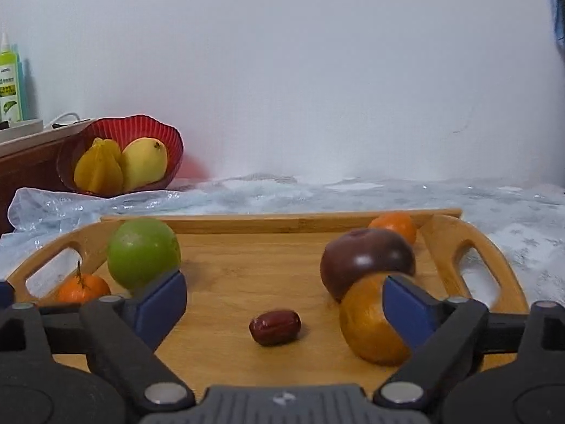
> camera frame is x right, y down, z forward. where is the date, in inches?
[-0.3, 3.4, 9.1]
